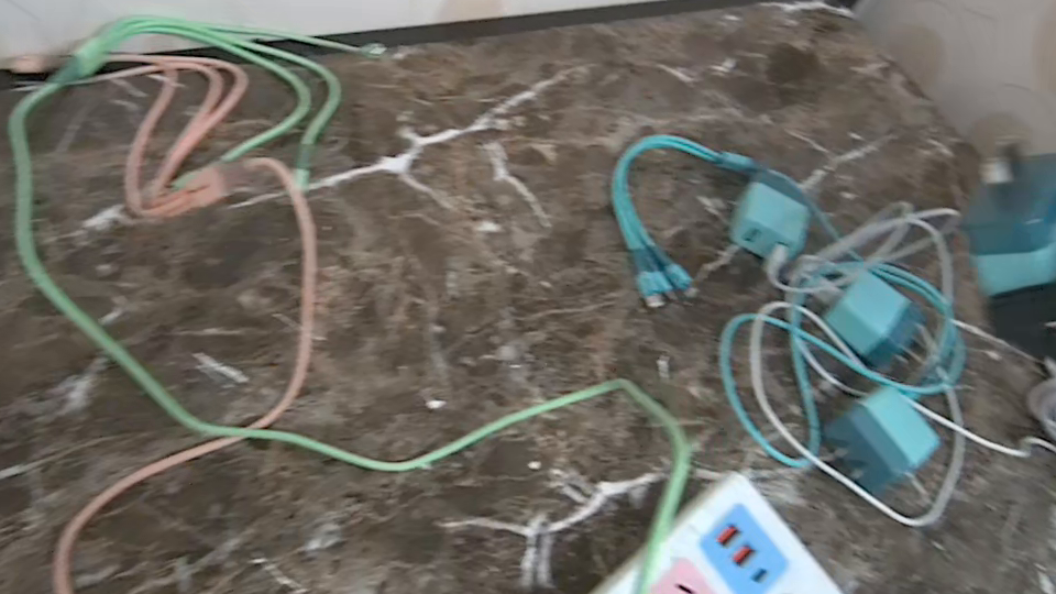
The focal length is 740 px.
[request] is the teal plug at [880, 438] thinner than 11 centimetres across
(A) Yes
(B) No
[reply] (A) Yes
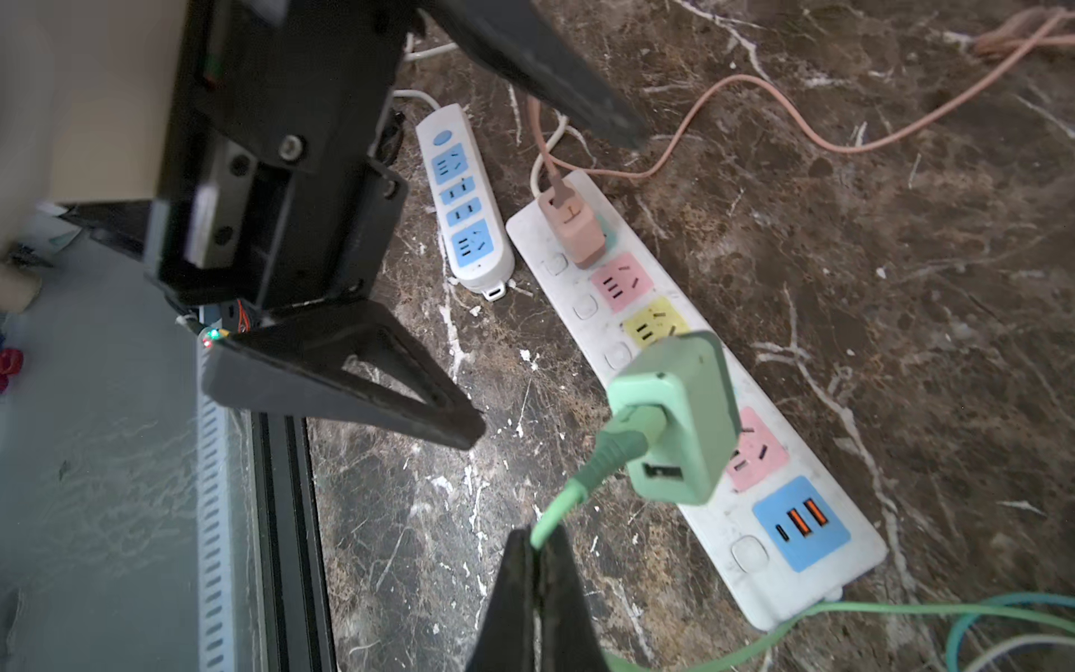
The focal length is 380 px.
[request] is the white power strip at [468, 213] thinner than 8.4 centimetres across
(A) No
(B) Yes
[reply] (B) Yes
